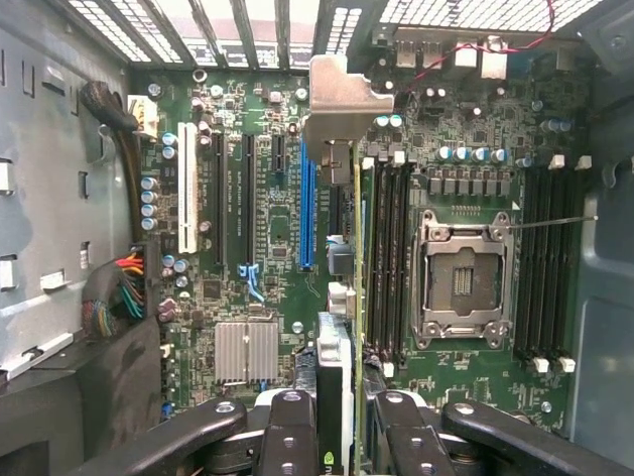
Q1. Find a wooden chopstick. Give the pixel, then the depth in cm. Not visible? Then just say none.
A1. none

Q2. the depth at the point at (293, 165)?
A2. Estimated at 28.0 cm.

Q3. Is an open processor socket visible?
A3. yes

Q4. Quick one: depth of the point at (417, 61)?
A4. It's 26.9 cm away.

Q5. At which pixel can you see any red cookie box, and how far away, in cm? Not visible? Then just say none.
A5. none

